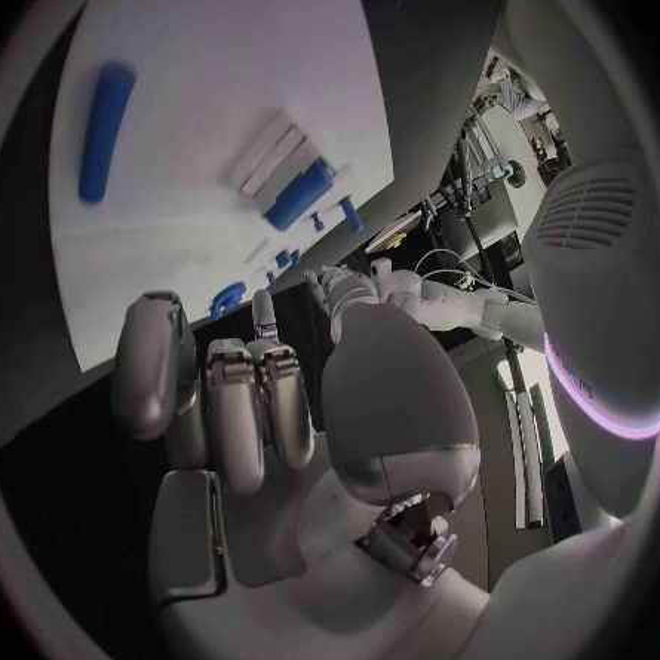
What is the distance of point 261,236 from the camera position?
0.224 metres

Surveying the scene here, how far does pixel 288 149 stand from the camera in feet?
0.357

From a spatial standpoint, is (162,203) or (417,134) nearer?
(162,203)

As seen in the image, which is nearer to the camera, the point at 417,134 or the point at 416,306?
the point at 417,134

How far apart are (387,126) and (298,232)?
0.163m

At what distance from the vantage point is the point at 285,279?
52.1 cm

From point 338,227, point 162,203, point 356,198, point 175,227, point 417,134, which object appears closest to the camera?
point 162,203

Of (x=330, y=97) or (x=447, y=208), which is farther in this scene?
(x=447, y=208)

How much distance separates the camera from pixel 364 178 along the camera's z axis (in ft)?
0.792

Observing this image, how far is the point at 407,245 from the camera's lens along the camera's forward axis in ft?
7.058

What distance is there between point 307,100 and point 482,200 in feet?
5.174

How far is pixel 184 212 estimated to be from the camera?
0.362 feet

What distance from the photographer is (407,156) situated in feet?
0.827

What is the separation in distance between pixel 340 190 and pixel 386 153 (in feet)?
0.240

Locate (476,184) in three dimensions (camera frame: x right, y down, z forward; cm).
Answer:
(105.3, -80.4, 104.4)

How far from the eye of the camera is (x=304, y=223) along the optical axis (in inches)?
9.94

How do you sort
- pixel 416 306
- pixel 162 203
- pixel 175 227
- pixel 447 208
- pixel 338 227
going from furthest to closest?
pixel 447 208, pixel 416 306, pixel 338 227, pixel 175 227, pixel 162 203

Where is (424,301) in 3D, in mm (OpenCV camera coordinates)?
(238, -55, 465)

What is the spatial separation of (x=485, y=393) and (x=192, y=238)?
2.435 metres

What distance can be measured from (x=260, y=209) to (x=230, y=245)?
7.3 cm

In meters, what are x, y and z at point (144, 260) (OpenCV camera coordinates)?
(-0.146, -0.043, 0.111)

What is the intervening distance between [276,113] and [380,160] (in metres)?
0.176

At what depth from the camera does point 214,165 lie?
96 millimetres
